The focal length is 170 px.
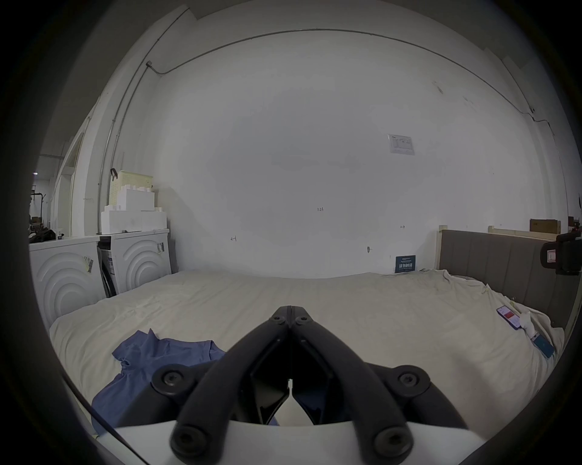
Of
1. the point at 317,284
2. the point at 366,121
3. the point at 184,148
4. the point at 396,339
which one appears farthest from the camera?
the point at 184,148

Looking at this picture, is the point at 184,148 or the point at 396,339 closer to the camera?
the point at 396,339

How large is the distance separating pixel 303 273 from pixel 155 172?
5.755 feet

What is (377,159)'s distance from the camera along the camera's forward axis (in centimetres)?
106.8

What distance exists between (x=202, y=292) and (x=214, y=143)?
1.162 meters

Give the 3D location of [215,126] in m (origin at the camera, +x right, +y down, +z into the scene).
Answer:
(-0.664, -0.936, 1.219)

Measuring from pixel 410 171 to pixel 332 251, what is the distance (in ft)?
2.825

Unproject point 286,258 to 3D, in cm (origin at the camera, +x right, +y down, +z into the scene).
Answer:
(-3.4, 18.3, 120.0)

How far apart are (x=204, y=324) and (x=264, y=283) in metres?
0.518

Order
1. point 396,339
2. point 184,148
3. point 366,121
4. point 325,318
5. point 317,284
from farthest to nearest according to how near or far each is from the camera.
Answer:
point 184,148 → point 366,121 → point 317,284 → point 325,318 → point 396,339

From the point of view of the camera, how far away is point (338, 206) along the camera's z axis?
1132 mm

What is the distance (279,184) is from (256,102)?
2.580 ft

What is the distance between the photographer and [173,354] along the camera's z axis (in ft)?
1.097

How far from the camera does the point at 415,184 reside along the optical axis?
103.6 cm

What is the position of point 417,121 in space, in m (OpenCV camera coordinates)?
(1.060, -0.939, 0.980)

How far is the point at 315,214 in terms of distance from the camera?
3.792ft

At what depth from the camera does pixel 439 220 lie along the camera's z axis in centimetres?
102.0

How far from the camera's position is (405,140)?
1020 millimetres

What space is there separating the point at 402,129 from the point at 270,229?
1.316 metres

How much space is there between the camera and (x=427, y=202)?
1028 millimetres

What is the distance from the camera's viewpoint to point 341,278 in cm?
105.2

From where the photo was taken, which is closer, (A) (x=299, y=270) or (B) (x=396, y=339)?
(B) (x=396, y=339)

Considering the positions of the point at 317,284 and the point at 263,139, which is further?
the point at 263,139
